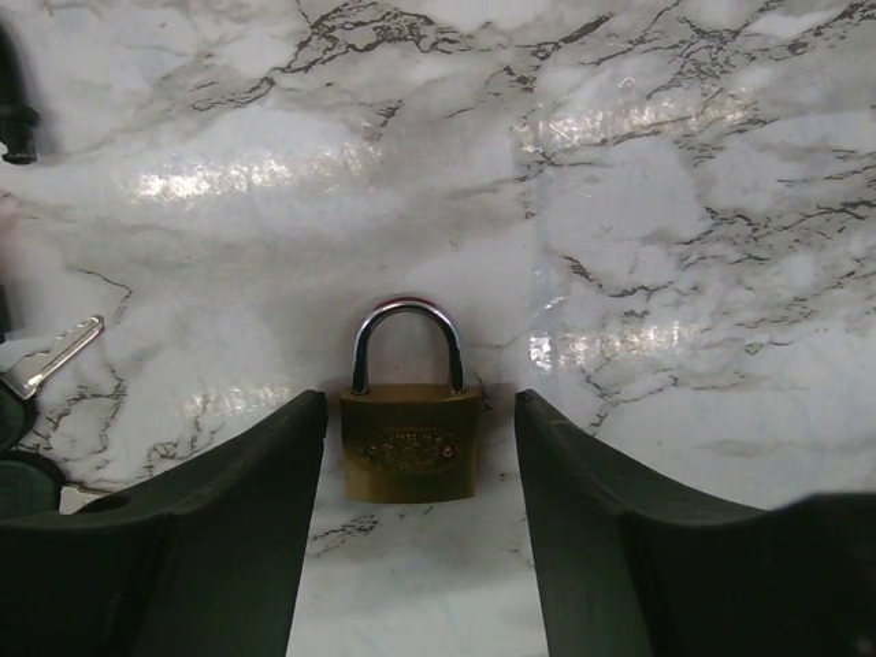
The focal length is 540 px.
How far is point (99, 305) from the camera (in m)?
0.14
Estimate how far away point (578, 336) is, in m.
0.15
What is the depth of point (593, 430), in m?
0.16
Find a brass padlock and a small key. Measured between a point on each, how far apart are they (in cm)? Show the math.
Brass padlock: pixel (408, 431), depth ≈ 14.7 cm
Small key: pixel (22, 379), depth ≈ 14.8 cm
Gap across the image ≈ 10.9 cm
Depth gap = 14.8 - 14.7 = 0.1 cm
Total distance = √(gap across the image² + depth gap²) = √(10.9² + 0.1²) = 10.9 cm
